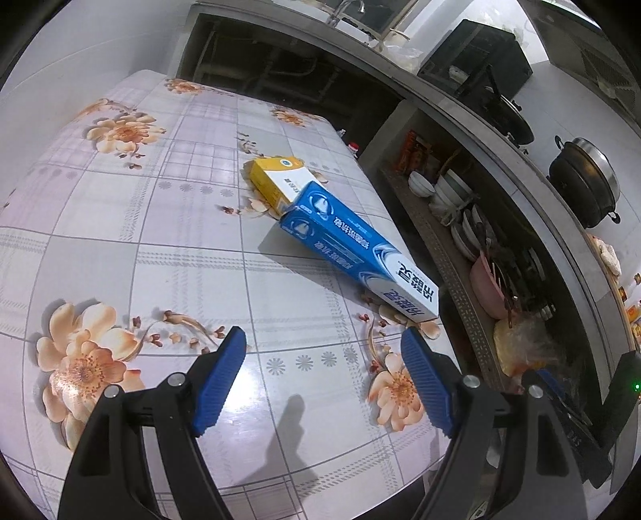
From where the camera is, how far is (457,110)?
608 millimetres

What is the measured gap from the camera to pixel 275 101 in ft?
3.735

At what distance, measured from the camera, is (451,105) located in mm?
626

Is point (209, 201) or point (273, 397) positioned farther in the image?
point (209, 201)

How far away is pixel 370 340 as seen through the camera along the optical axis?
240mm

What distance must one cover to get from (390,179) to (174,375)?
108.3cm

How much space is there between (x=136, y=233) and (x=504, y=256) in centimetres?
105.4

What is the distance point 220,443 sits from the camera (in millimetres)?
123

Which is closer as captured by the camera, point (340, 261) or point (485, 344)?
point (340, 261)

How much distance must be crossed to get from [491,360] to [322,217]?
0.691 meters

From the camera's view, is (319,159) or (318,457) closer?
(318,457)

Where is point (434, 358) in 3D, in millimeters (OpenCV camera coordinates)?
(44, 35, 85)

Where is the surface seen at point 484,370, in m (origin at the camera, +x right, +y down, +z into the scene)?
(0.494, 0.306, 0.576)

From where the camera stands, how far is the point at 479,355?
1.982 feet

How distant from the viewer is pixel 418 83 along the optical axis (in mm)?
739

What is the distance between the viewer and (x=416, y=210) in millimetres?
877

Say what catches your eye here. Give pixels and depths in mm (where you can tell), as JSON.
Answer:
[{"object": "flowered table", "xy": [140, 239], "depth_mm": 174}, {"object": "black pot", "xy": [585, 180]}, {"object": "blue toothpaste box", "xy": [353, 248], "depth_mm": 221}]

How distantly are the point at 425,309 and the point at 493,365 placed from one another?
0.550 m
